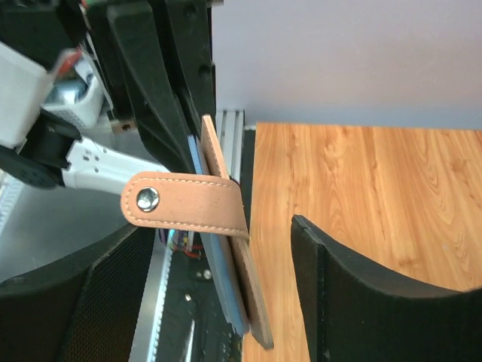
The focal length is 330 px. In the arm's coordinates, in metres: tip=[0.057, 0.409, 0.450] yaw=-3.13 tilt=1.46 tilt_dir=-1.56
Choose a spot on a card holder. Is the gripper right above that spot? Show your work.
Card holder: pixel (197, 201)
Spot straight below the gripper: (232, 347)
Gap right in the image ≈ -0.008 m
Gap up in the image ≈ -0.008 m (measured in the arm's xy plane; from this camera angle, the point appears above the landing spot)
Image right, in the arm's axes = (cos(yaw), sin(yaw)) = (cos(-3.13), sin(-3.13)) = (-1.000, -0.012)
Image up, in the arm's axes = (-sin(yaw), cos(yaw)) = (0.012, -1.000)
Move = gap right × image right + gap up × image up = -0.008 × (-1.000, -0.012) + (-0.008) × (0.012, -1.000) = (0.008, 0.008) m
Target = tip + move = (0.057, 0.409) + (0.008, 0.008) = (0.065, 0.417) m
Length of the move = √(0.008² + 0.008²) = 0.011 m
Lined up (within 0.02 m)? 0.011 < 0.02, so yes
